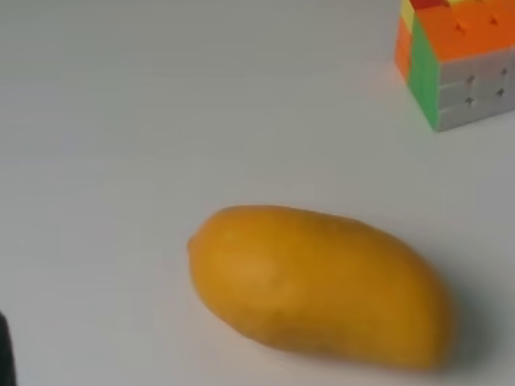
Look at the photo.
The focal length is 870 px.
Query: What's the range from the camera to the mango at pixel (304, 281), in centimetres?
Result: 36.6 cm.
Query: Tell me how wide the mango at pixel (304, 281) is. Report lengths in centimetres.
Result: 6.1 cm.
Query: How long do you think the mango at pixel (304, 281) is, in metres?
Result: 0.116 m.
